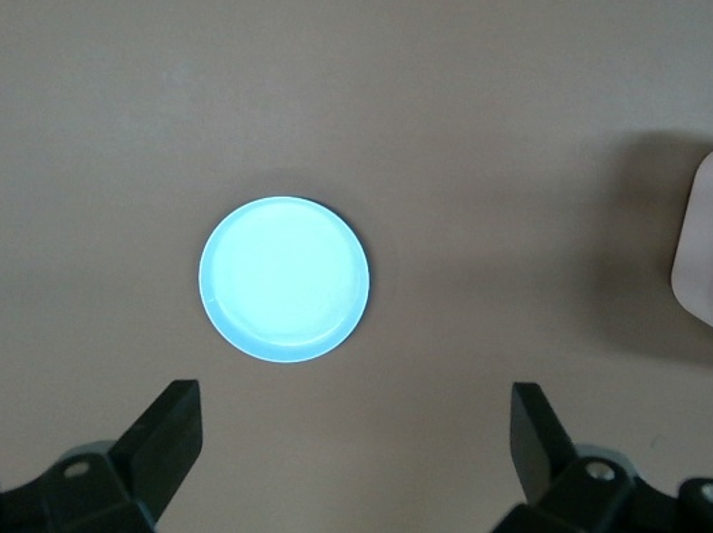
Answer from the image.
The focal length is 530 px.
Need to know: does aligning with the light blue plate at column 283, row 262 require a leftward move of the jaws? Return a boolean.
true

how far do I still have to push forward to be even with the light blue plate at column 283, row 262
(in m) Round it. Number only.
0.42

